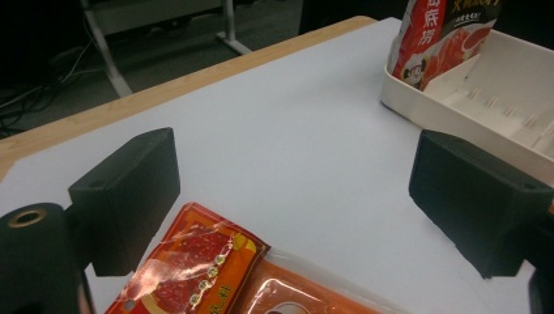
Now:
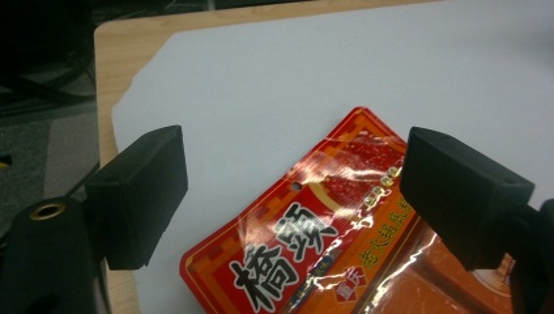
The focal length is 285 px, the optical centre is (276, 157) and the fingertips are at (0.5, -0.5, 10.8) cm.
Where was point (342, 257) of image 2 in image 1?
out of view
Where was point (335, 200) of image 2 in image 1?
[163, 309]
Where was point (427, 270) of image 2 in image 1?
out of view
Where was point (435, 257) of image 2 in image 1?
out of view
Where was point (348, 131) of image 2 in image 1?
[180, 229]
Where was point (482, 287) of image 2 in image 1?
out of view
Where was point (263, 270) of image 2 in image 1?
out of view
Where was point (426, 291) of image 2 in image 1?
out of view
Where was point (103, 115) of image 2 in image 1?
out of view
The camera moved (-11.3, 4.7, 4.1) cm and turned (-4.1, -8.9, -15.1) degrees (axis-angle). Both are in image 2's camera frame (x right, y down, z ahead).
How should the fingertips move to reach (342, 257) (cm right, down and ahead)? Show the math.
Same point in image 1: out of view, so can't triangulate
Depth ≈ 16.0 cm
Right of the camera = (x - centre x) × depth / focal length = (342 - 276) × 16.0 / 285 = 3.7 cm
Down from the camera = (y - centre y) × depth / focal length = (257 - 157) × 16.0 / 285 = 5.6 cm
From the fingertips = (right, down, depth) - fingertips = (3.7, 5.6, 16.0) - (0.5, -0.5, 10.8) = (3.2, 6.1, 5.2) cm
Between the fingers? no
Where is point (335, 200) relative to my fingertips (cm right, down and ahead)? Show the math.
Same point in image 1: (163, 309)
Lens distortion: small
With the camera's turn undone = (163, 309) rotated by (4.1, 8.9, 15.1) degrees = (184, 251)
Disparity in x = 184 - 335 = -151 px
Pixels from centre = 184 - 276 = -92 px
Depth = (focal length × move right - pixels from centre × move ahead) / disparity = (285 × (-11.3) - (-92) × 4.1) / (-151) = (-3220.5 - (-377.2)) / (-151) = -2843.3 / (-151) = 18.8 cm
Right of the camera = (x - centre x) × depth / focal length = (335 - 276) × 18.8 / 285 = 3.9 cm
Down from the camera = (y - centre y) × depth / focal length = (200 - 157) × 18.8 / 285 = 2.8 cm
From the fingertips = (right, down, depth) - fingertips = (3.9, 2.8, 18.8) - (0.5, -0.5, 10.8) = (3.4, 3.3, 8.0) cm
Between the fingers? no
